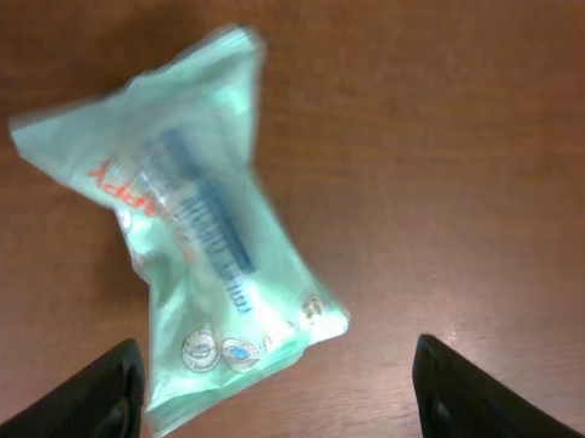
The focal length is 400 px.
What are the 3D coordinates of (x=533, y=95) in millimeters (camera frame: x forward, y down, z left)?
(204, -63, -123)

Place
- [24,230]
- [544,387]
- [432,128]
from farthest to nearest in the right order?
[544,387] → [432,128] → [24,230]

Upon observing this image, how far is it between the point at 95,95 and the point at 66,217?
0.169 ft

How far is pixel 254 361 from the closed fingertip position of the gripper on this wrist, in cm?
3.8

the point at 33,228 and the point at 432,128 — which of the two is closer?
the point at 33,228

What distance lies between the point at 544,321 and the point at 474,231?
7.0 cm

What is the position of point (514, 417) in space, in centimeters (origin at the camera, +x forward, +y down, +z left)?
(6.4, 3.2, -3.6)

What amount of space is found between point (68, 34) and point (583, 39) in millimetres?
247

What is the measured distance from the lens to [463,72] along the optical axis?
0.638ft

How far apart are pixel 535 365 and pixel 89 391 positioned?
236mm

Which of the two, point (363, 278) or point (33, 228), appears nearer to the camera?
point (33, 228)

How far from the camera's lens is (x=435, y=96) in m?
0.192

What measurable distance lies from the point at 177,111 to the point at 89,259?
0.081m

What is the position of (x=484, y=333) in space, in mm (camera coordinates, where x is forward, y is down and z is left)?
(213, 62, -102)

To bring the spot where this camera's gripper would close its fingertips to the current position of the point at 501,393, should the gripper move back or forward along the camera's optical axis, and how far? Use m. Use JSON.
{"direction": "back", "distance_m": 0.025}

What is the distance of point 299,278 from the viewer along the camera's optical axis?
0.440ft

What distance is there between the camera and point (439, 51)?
190mm

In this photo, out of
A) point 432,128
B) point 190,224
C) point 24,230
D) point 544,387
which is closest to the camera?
point 190,224

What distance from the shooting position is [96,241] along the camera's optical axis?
164 mm

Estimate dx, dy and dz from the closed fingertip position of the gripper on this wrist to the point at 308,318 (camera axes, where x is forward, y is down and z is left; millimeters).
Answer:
(40, 0, -9)

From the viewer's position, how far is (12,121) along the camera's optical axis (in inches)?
6.00

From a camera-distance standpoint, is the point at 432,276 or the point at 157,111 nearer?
the point at 157,111

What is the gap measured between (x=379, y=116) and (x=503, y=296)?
118 millimetres

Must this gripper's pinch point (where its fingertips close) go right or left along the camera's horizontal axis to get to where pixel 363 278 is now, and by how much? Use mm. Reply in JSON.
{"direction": "right", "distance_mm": 38}

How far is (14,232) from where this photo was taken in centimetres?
15.7

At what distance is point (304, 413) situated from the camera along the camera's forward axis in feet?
0.635

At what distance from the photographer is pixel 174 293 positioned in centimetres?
13.0
